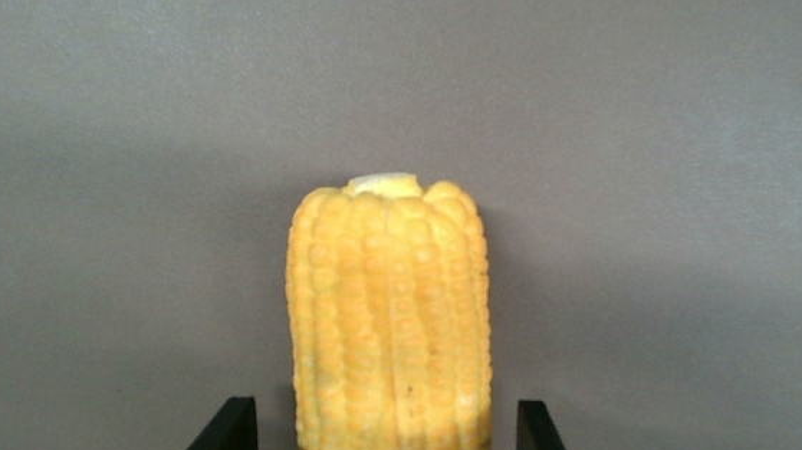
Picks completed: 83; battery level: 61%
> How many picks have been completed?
83 picks
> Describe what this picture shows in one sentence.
A piece of yellow corn on the cob lies on a plain grey surface, with two dark gripper fingertips at the bottom edge.
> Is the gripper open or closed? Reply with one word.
Open
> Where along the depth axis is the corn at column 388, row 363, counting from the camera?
Maybe 4.8 inches.
